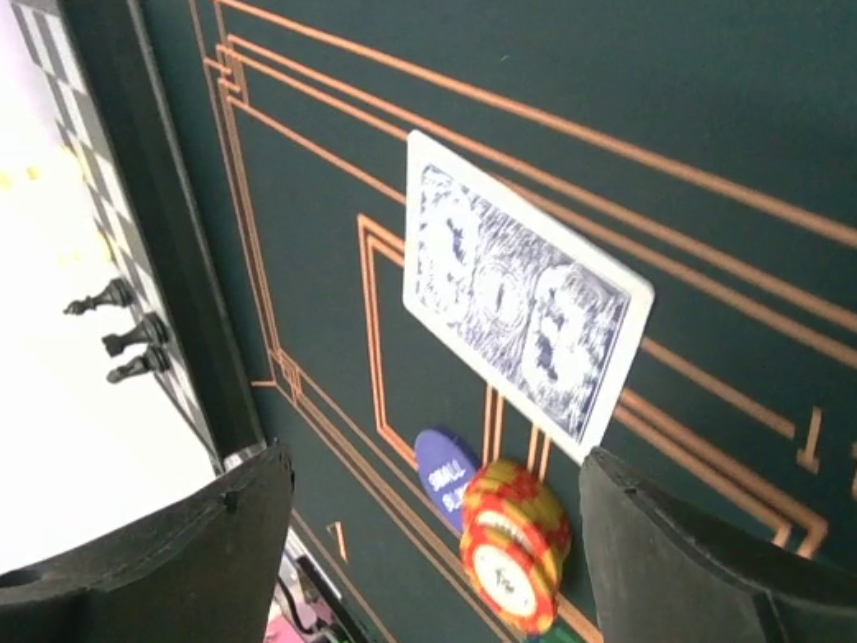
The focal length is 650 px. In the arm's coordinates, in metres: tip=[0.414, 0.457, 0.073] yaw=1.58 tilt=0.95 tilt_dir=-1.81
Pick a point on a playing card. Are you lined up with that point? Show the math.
Playing card: at (540, 311)
Going straight down, the gripper lands at: (574, 388)
Gap right in the picture ≈ -0.015 m
Gap up in the picture ≈ 0.016 m
Picture right, in the arm's axes = (cos(yaw), sin(yaw)) = (cos(1.58), sin(1.58)) = (-0.009, 1.000)
Picture up, in the arm's axes = (-sin(yaw), cos(yaw)) = (-1.000, -0.009)
Move = gap right × picture right + gap up × picture up = -0.015 × (-0.009, 1.000) + 0.016 × (-1.000, -0.009) = (-0.016, -0.015) m
Goal = tip + move = (0.414, 0.457) + (-0.016, -0.015) = (0.398, 0.442) m
Distance to move = √((-0.016)² + (-0.015)²) = 0.022 m
Lined up (within 0.02 m)? 0.022 ≥ 0.02, so no
